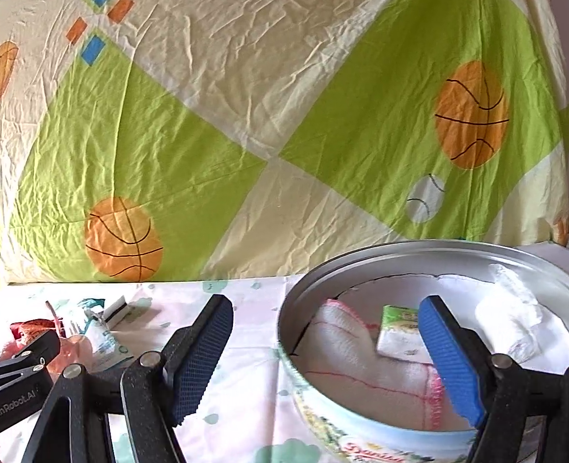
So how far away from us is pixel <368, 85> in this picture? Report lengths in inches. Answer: Looks like 13.6 inches.
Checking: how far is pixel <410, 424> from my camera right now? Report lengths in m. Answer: Depth: 0.142 meters.
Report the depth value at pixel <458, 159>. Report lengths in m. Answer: Looks like 0.363 meters.
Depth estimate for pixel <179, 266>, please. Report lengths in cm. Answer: It's roughly 43.9 centimeters from the lens.
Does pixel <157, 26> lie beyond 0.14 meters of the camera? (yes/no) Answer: Yes
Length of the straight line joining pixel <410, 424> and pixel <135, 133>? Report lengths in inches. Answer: They're about 16.8 inches apart.
